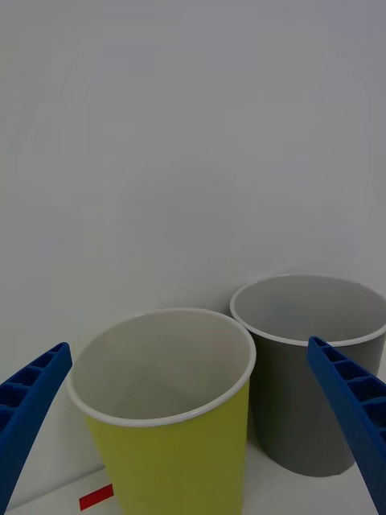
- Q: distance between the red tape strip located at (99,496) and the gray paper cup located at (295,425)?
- 29 centimetres
